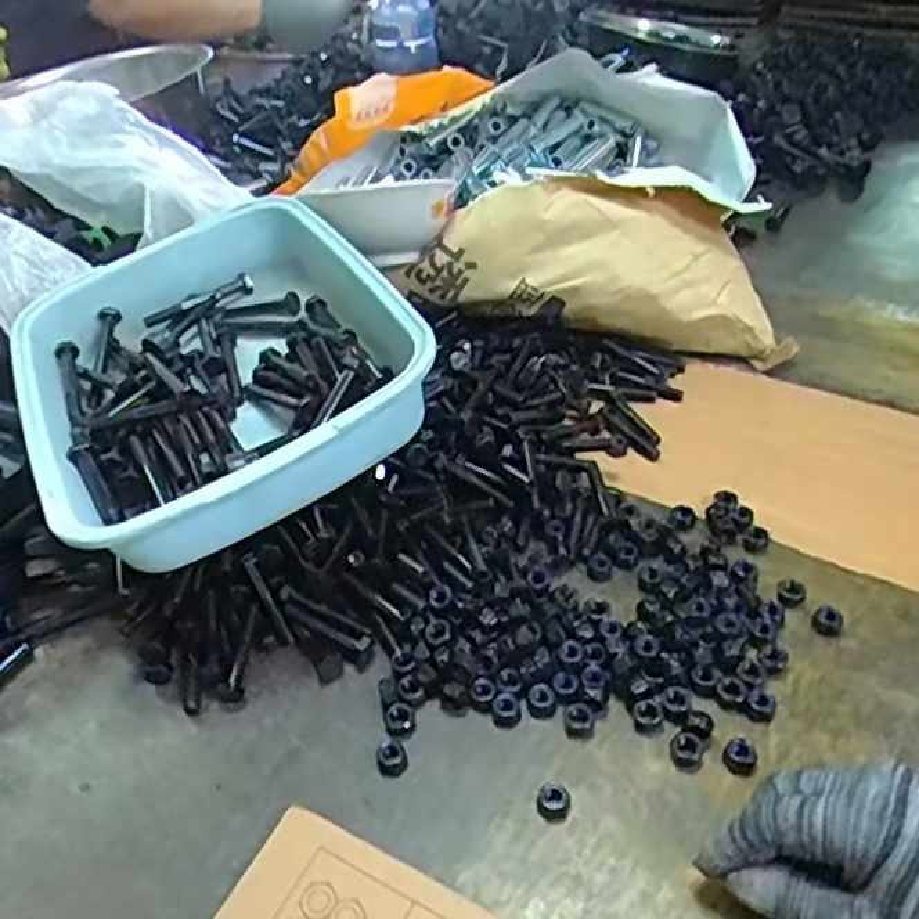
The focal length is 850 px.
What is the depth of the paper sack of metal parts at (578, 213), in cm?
79.9
